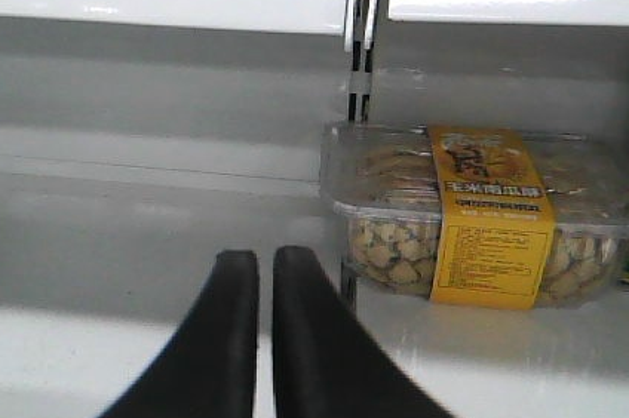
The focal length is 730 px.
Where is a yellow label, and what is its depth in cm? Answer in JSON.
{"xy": [496, 236], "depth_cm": 50.0}
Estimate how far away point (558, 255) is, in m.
0.507
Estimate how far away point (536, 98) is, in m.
0.628
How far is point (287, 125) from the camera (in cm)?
67.6
